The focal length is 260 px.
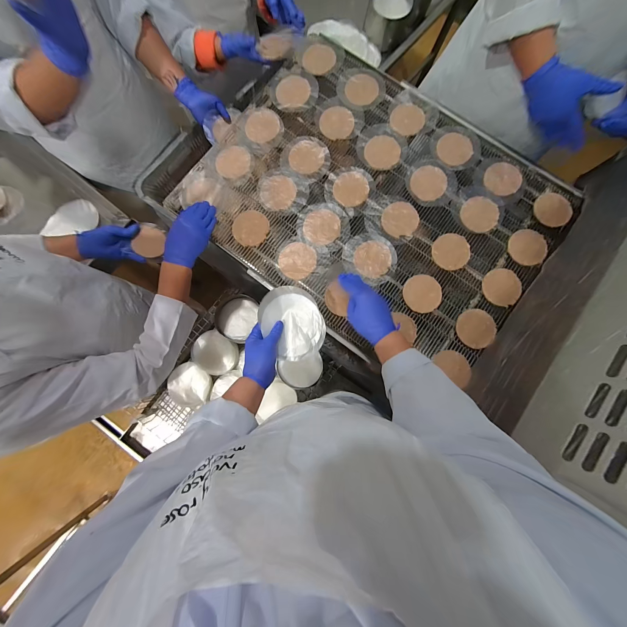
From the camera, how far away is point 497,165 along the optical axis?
2.092 ft

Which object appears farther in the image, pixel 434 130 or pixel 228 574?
pixel 434 130

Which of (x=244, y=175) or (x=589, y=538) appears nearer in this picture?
(x=589, y=538)

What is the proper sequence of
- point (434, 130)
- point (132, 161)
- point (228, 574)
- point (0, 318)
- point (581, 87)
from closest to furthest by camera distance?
point (228, 574) < point (0, 318) < point (581, 87) < point (434, 130) < point (132, 161)

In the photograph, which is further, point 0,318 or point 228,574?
point 0,318

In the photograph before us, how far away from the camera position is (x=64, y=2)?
408 millimetres

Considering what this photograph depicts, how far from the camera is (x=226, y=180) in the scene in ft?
2.051

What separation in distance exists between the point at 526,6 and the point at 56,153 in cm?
119.2

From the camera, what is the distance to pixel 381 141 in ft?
2.130

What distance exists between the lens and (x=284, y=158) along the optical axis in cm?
64.0

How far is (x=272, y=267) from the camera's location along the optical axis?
1.986ft

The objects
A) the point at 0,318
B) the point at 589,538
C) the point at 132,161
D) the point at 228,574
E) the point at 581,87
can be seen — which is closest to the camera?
the point at 228,574

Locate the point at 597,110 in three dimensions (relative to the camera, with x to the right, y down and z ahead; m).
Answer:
(0.573, -0.410, 0.532)

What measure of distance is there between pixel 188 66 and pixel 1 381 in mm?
928

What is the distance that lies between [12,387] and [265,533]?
1.531ft

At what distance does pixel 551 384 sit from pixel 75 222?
1.231 metres

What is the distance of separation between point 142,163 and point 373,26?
92.8cm

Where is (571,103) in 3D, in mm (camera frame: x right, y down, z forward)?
(519, -422, 528)

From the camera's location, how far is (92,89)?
64.6 centimetres

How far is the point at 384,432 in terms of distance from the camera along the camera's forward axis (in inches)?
9.66

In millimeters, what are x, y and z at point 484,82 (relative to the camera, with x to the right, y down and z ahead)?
(428, -578, 660)

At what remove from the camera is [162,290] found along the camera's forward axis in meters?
0.564

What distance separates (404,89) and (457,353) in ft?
2.180
